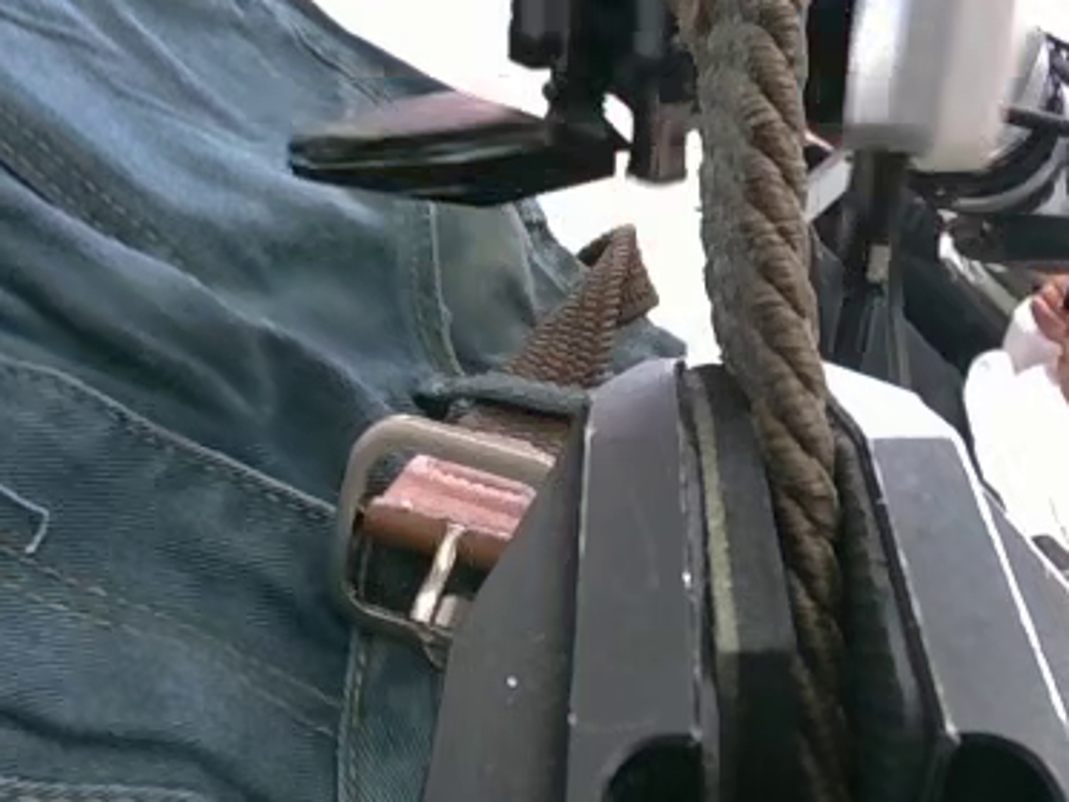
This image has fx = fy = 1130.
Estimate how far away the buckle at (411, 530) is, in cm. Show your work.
Real size ≈ 4.3 cm
Edges: (364, 618), (466, 429)
Size in the image = √((466 − 364)² + (618 − 429)²) = 215 px
Depth = focal length × real size / size in the image = 1130 × 4.3 / 215 = 22.6 cm
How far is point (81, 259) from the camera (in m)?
0.237
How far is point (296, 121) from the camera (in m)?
0.355
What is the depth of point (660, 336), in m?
0.415
